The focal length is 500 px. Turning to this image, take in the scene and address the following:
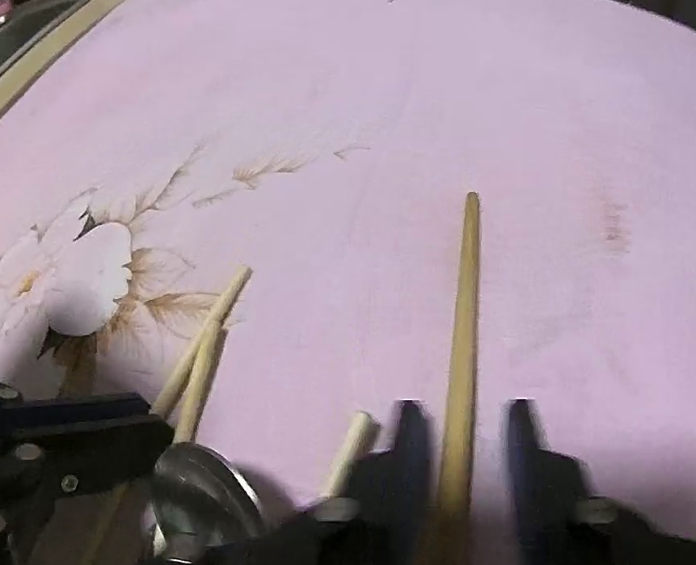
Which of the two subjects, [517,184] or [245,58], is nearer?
[517,184]

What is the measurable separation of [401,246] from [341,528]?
0.10 meters

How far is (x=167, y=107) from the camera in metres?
0.23

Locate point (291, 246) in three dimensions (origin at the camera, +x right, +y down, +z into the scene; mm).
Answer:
(-19, -12, 167)

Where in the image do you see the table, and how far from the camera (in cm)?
[383,87], 20.9 cm

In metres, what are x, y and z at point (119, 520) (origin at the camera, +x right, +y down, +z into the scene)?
(-0.073, 0.069, 0.127)

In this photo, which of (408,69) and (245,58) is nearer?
(408,69)

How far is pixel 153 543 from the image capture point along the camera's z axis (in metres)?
0.12

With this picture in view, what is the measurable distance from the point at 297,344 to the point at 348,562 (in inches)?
3.22

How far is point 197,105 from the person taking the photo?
230 mm

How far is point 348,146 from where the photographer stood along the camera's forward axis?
0.19 m

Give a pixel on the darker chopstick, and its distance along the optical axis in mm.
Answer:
[464,315], 139 mm

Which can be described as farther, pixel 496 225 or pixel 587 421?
pixel 496 225

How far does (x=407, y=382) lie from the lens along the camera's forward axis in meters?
0.13

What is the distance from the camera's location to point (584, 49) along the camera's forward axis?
0.21 metres

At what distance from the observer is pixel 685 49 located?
0.21 meters

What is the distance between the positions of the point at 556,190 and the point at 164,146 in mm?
171

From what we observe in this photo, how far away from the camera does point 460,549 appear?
10.4cm
